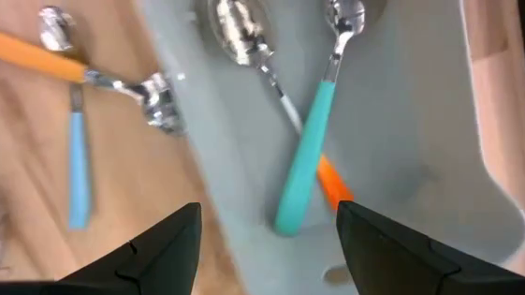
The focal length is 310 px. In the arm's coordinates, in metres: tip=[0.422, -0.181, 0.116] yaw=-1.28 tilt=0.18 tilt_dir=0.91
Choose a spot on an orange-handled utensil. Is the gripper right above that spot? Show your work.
Orange-handled utensil: at (29, 58)
Where the gripper would land: (279, 160)
Error right in the picture ≈ -0.173 m
Error up in the picture ≈ 0.070 m
Picture right, in the arm's axes = (cos(yaw), sin(yaw)) = (cos(-1.28), sin(-1.28)) = (0.287, -0.958)
Picture up, in the arm's axes = (-sin(yaw), cos(yaw)) = (0.958, 0.287)
Move = error right * picture right + error up * picture up = -0.173 * (0.287, -0.958) + 0.070 * (0.958, 0.287) = (0.017, 0.186) m
Target = tip + move = (0.422, -0.181) + (0.017, 0.186) = (0.439, 0.005) m
Length of the move = sqrt(0.017^2 + 0.186^2) = 0.187 m
Lined up (within 0.02 m)? 0.187 >= 0.02, so no
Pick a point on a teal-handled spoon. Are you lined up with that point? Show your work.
Teal-handled spoon: at (313, 140)
Where the gripper would land: (279, 160)
Error right in the picture ≈ 0.023 m
Error up in the picture ≈ 0.016 m
Picture right, in the arm's axes = (cos(yaw), sin(yaw)) = (cos(-1.28), sin(-1.28)) = (0.287, -0.958)
Picture up, in the arm's axes = (-sin(yaw), cos(yaw)) = (0.958, 0.287)
Move = error right * picture right + error up * picture up = 0.023 * (0.287, -0.958) + 0.016 * (0.958, 0.287) = (0.022, -0.017) m
Target = tip + move = (0.422, -0.181) + (0.022, -0.017) = (0.444, -0.198) m
Length of the move = sqrt(0.022^2 + (-0.017)^2) = 0.028 m
Lined up (within 0.02 m)? 0.028 >= 0.02, so no
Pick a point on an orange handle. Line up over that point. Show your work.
Orange handle: at (332, 184)
Where the gripper would land: (279, 160)
Error right in the picture ≈ 0.037 m
Error up in the picture ≈ -0.014 m
Picture right, in the arm's axes = (cos(yaw), sin(yaw)) = (cos(-1.28), sin(-1.28)) = (0.287, -0.958)
Picture up, in the arm's axes = (-sin(yaw), cos(yaw)) = (0.958, 0.287)
Move = error right * picture right + error up * picture up = 0.037 * (0.287, -0.958) + (-0.014) * (0.958, 0.287) = (-0.003, -0.039) m
Target = tip + move = (0.422, -0.181) + (-0.003, -0.039) = (0.419, -0.220) m
Length of the move = sqrt((-0.003)^2 + (-0.039)^2) = 0.039 m
Lined up already (within 0.02 m)? 0.039 >= 0.02, so no
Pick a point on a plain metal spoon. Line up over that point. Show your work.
Plain metal spoon: at (232, 27)
Where the gripper would land: (279, 160)
Error right in the picture ≈ -0.030 m
Error up in the picture ≈ 0.085 m
Picture right, in the arm's axes = (cos(yaw), sin(yaw)) = (cos(-1.28), sin(-1.28)) = (0.287, -0.958)
Picture up, in the arm's axes = (-sin(yaw), cos(yaw)) = (0.958, 0.287)
Move = error right * picture right + error up * picture up = -0.030 * (0.287, -0.958) + 0.085 * (0.958, 0.287) = (0.073, 0.053) m
Target = tip + move = (0.422, -0.181) + (0.073, 0.053) = (0.495, -0.128) m
Length of the move = sqrt(0.073^2 + 0.053^2) = 0.090 m
Lined up already (within 0.02 m)? 0.090 >= 0.02, so no
